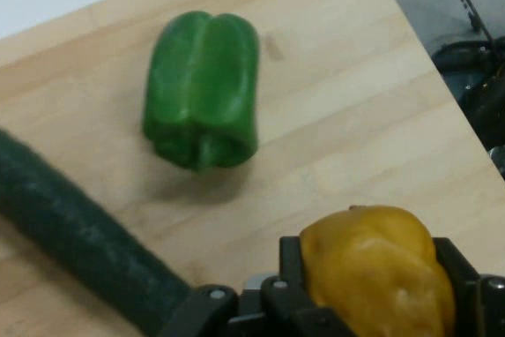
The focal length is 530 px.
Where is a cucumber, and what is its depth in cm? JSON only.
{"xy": [45, 206], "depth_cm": 30.2}
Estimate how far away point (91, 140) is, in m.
0.344
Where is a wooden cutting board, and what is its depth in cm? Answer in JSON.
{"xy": [362, 125], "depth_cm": 35.3}
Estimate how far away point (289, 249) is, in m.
0.167
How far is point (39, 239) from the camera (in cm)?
30.4
